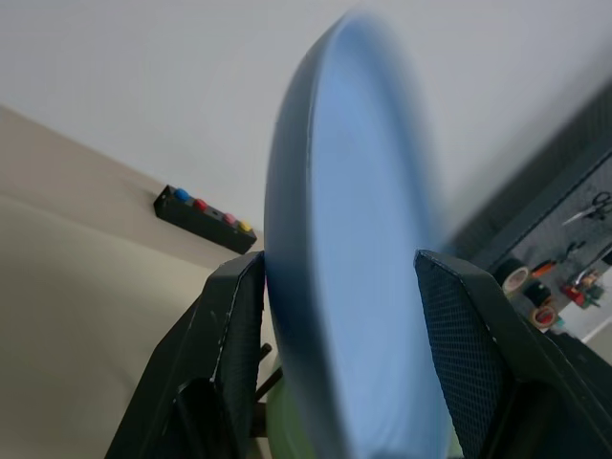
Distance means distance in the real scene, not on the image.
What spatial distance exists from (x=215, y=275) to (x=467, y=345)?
0.052 metres

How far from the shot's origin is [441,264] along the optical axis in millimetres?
89

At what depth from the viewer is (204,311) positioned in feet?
0.230

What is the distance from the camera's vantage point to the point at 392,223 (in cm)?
21.4

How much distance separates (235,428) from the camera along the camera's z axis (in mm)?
67

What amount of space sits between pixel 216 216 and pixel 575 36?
0.894 metres

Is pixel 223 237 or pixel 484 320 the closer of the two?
pixel 484 320

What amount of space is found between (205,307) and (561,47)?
107.2cm

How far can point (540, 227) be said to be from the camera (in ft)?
3.279

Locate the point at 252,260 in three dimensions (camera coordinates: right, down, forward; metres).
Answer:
(-0.012, 0.007, 0.086)

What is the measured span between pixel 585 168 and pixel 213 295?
1162mm

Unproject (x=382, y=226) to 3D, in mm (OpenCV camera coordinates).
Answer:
(41, -3, 203)

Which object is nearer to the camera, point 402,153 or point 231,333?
point 231,333

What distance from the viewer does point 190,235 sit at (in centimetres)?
57.1

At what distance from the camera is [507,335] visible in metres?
0.064

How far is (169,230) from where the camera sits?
1.757ft

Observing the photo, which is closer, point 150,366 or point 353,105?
point 150,366

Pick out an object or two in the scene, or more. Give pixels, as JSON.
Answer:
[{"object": "blue plate", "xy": [354, 286]}]
